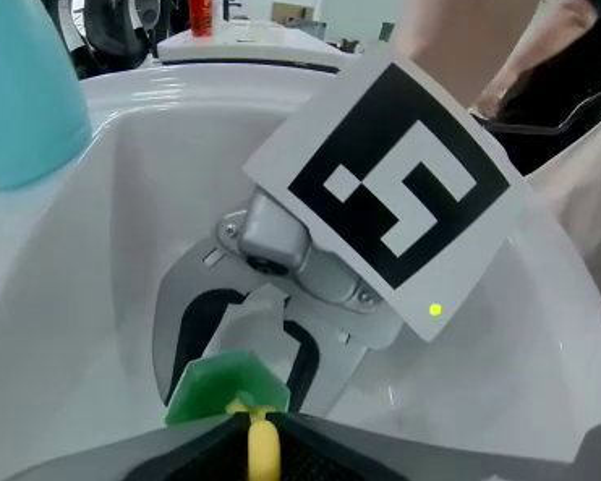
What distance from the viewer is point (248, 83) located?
0.683ft

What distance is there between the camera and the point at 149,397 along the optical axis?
0.146m

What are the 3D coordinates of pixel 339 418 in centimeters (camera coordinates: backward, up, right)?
(-18.4, -15.6, 4.1)

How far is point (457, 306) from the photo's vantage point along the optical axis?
81 millimetres

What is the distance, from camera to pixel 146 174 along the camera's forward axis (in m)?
0.188

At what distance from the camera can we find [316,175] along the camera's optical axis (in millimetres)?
82

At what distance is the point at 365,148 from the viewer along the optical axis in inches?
3.04

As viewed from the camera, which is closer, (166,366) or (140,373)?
(166,366)

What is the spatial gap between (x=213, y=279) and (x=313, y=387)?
83mm

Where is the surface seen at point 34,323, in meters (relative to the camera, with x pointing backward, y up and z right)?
(-0.069, -0.032, -0.123)

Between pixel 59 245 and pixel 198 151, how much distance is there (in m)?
0.134

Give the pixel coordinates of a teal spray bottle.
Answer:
[2, 75]

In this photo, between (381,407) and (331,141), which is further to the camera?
(381,407)

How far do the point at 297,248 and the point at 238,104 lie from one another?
16.2cm

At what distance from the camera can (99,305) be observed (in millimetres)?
123

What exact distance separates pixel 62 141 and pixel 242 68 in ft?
0.555

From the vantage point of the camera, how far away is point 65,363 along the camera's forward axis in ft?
0.270

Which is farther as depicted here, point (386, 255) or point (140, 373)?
point (140, 373)
